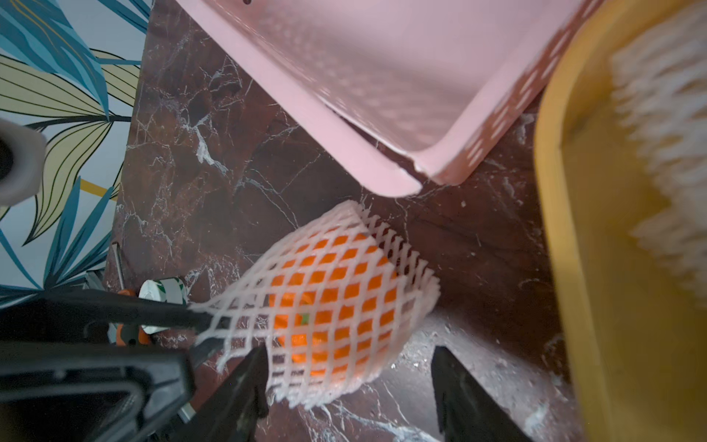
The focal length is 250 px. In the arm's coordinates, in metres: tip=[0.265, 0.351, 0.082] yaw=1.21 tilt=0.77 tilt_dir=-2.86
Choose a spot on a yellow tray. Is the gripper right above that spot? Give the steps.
Yellow tray: at (634, 323)
Going straight down, the gripper lands at: (405, 318)
Offset right in the picture ≈ 0.101 m
Offset up in the picture ≈ 0.011 m (measured parallel to the ground, though from here the point appears below the landing spot)
Picture right, in the arm's axes = (cos(yaw), sin(yaw)) = (cos(1.21), sin(1.21)) = (0.353, 0.936)
Picture up, in the arm's axes = (-sin(yaw), cos(yaw)) = (-0.936, 0.353)
Move = offset right * picture right + offset up * picture up = 0.101 * (0.353, 0.936) + 0.011 * (-0.936, 0.353) = (0.025, 0.098) m
Goal = tip + move = (0.265, 0.351) + (0.025, 0.098) = (0.290, 0.449) m
Distance to move = sqrt(0.025^2 + 0.098^2) = 0.101 m
Lined up (within 0.02 m)? 0.101 >= 0.02, so no
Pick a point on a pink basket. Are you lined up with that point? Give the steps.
Pink basket: at (431, 72)
Going straight down, the gripper lands at: (405, 318)
Offset right in the picture ≈ 0.023 m
Offset up in the picture ≈ 0.141 m
Picture right, in the arm's axes = (cos(yaw), sin(yaw)) = (cos(1.21), sin(1.21)) = (0.353, 0.936)
Picture up, in the arm's axes = (-sin(yaw), cos(yaw)) = (-0.936, 0.353)
Move = offset right * picture right + offset up * picture up = 0.023 * (0.353, 0.936) + 0.141 * (-0.936, 0.353) = (-0.124, 0.071) m
Goal = tip + move = (0.265, 0.351) + (-0.124, 0.071) = (0.141, 0.422) m
Distance to move = sqrt((-0.124)^2 + 0.071^2) = 0.143 m
Lined up (within 0.02 m)? 0.143 >= 0.02, so no
